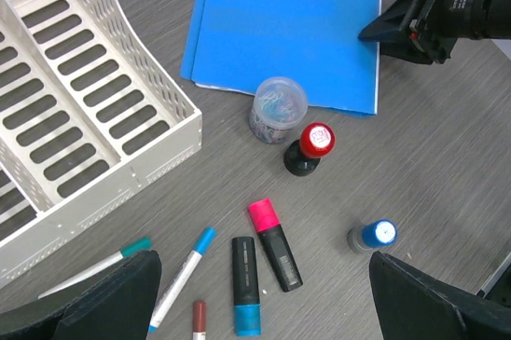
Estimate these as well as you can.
A gripper closing on the small red-capped bottle near 305,152 needs an opening of about 29 millimetres.
From the viewpoint of this photo, the small red-capped bottle near 305,152 is 385 millimetres away.
